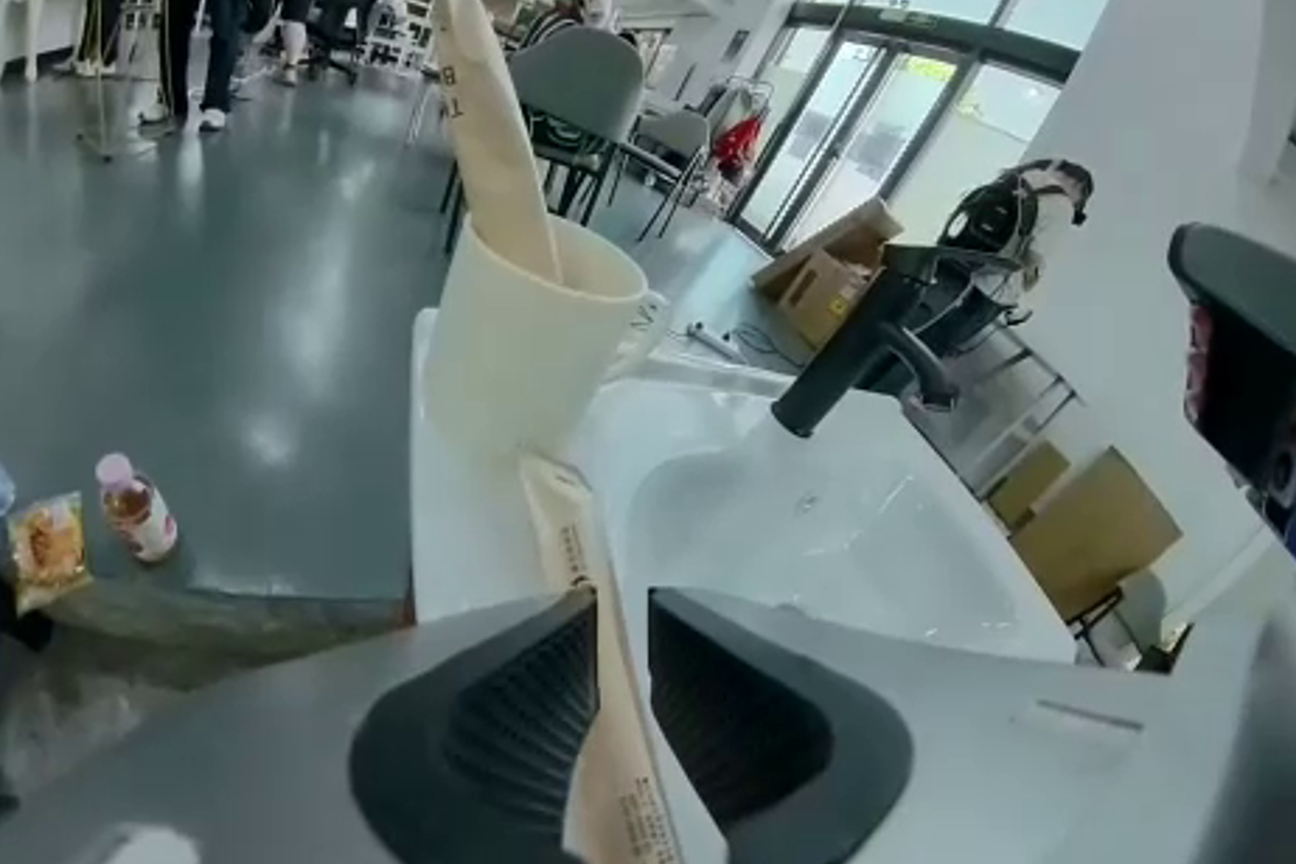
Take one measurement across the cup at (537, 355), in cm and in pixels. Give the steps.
Real span ≈ 12.0 cm
Edge pixels: (504, 456), (580, 227)
Span in the image = √((580 - 504)² + (456 - 227)²) = 241 px
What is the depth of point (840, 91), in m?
3.378
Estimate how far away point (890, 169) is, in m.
2.927
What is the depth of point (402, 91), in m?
3.318
